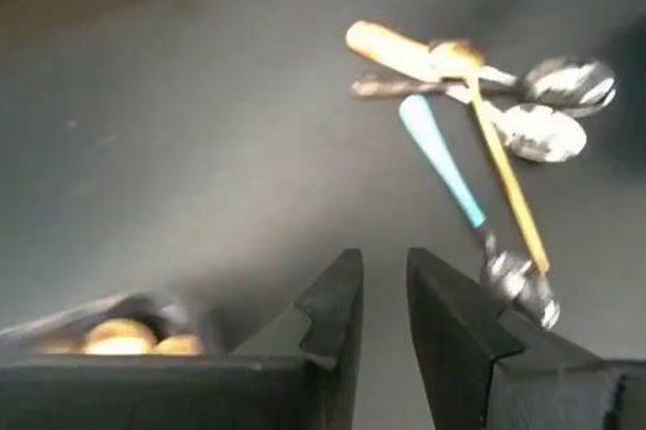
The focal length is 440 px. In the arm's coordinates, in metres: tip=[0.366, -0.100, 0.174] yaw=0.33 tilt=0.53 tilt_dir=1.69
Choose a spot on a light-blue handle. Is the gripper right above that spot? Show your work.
Light-blue handle: at (414, 111)
Where the gripper would land: (326, 264)
Offset right in the image ≈ 0.056 m
Offset up in the image ≈ 0.098 m
Image right, in the arm's axes = (cos(yaw), sin(yaw)) = (cos(0.33), sin(0.33)) = (0.946, 0.324)
Image up, in the arm's axes = (-sin(yaw), cos(yaw)) = (-0.324, 0.946)
Move = offset right × image right + offset up × image up = 0.056 × (0.946, 0.324) + 0.098 × (-0.324, 0.946) = (0.021, 0.111) m
Goal = tip + move = (0.366, -0.100) + (0.021, 0.111) = (0.387, 0.011) m
Distance to move = √(0.021² + 0.111²) = 0.113 m
Lined up (within 0.02 m)? 0.113 ≥ 0.02, so no
